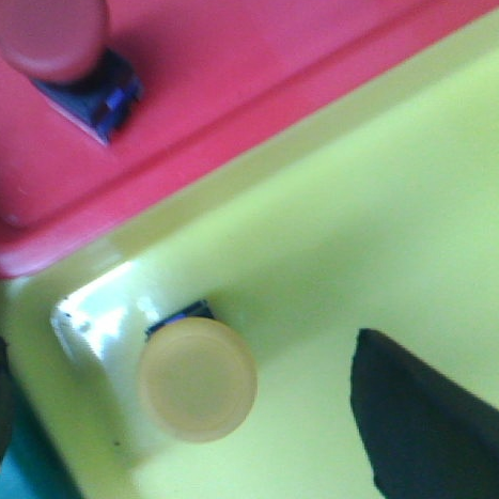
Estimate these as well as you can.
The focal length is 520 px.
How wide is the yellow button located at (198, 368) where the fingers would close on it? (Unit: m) 0.037 metres
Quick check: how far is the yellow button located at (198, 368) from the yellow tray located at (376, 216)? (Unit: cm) 12.4 centimetres
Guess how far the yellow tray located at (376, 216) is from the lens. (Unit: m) 0.242 metres
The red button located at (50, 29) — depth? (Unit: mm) 172 millimetres
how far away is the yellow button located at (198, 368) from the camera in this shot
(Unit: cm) 16.6 centimetres
